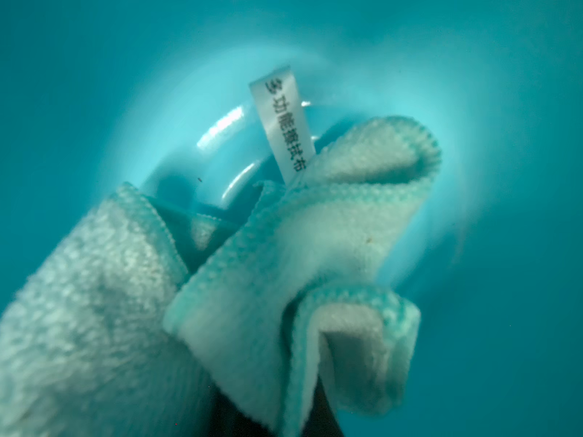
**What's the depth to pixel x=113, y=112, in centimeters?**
About 7.8cm.

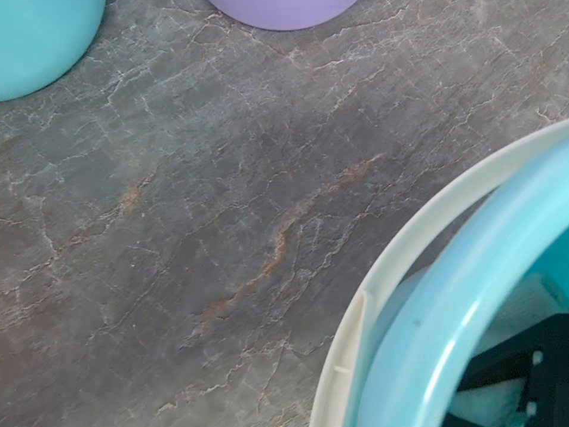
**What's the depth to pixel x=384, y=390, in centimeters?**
About 6.6cm.

